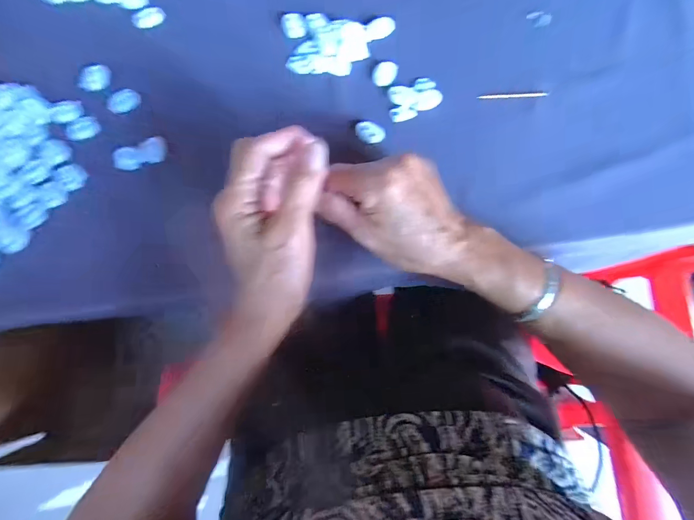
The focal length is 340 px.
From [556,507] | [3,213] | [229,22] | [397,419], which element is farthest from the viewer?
[229,22]

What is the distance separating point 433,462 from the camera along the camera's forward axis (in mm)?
227

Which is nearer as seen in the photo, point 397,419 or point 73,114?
point 397,419

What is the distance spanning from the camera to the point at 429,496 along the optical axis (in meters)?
0.205

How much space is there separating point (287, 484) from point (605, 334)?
26.3 centimetres

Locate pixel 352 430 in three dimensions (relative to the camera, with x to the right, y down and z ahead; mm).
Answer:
(4, 130, 258)

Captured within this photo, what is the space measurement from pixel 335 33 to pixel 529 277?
0.882 ft

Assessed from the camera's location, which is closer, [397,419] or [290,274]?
[290,274]

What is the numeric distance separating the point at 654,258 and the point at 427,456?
638 mm

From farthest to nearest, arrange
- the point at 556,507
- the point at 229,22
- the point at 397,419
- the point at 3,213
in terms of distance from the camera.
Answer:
1. the point at 229,22
2. the point at 3,213
3. the point at 397,419
4. the point at 556,507

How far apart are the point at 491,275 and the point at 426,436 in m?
0.125

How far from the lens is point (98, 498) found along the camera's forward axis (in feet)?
0.732

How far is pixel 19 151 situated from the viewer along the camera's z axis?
29.8 centimetres

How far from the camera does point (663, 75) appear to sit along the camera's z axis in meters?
0.327

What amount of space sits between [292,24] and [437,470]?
384mm

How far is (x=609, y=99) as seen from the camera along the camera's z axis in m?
0.337

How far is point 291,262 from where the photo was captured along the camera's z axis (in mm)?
204

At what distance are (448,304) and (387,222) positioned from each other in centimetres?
21.0

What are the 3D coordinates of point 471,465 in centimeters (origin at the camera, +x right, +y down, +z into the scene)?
(8.4, 13.8, 22.7)

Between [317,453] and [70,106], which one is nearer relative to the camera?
[317,453]

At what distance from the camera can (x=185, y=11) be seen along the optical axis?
0.346 meters

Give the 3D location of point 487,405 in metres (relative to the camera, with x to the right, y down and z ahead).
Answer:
(0.148, 0.154, 0.360)

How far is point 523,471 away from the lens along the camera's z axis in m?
0.235
